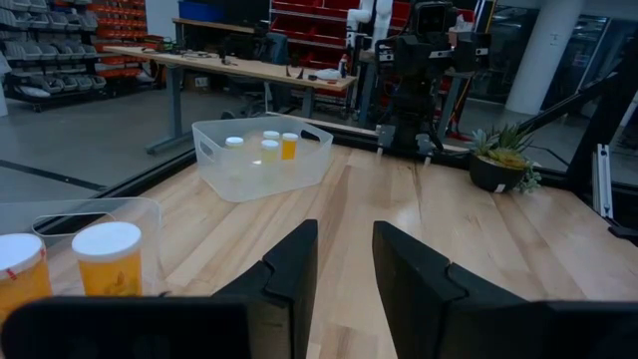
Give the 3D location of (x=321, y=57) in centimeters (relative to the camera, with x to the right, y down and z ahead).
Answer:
(0.0, -190.5, 493.0)

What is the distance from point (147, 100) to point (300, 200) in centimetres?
474.8

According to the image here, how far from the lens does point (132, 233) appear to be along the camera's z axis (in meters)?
0.254

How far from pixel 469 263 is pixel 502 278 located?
1.56 inches

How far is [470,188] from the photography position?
62.2 centimetres

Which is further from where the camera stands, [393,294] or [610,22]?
[610,22]

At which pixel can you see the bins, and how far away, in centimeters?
(228, 179), 44.4 centimeters

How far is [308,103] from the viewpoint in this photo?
7.881 feet

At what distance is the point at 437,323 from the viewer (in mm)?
62

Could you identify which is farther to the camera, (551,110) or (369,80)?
(369,80)

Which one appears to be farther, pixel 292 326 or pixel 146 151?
pixel 146 151

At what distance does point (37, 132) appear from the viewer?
2.959m

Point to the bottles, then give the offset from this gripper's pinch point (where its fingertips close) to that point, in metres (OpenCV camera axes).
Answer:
(110, 274), offset (-0.167, 0.050, 0.127)

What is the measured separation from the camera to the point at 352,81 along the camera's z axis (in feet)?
8.050

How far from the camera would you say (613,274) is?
0.418 metres

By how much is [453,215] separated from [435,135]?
0.269 m

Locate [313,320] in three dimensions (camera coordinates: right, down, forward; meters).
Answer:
(-0.007, 0.124, 0.287)

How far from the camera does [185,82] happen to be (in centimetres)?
502.7

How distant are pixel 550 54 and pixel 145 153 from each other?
5.751 meters
